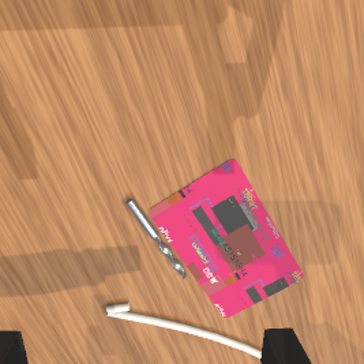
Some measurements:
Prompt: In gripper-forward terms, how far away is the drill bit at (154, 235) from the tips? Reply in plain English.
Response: About 0.068 m, forward only.

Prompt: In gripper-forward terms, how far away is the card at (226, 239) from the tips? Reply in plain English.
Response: About 0.072 m, forward only.

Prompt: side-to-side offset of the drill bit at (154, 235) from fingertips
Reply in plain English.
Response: Around 0.002 m to the right.

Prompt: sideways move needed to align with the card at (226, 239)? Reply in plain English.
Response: Roughly 0.042 m to the right.

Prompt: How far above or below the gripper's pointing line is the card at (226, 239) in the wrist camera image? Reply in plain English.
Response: Estimate: 0.004 m up.

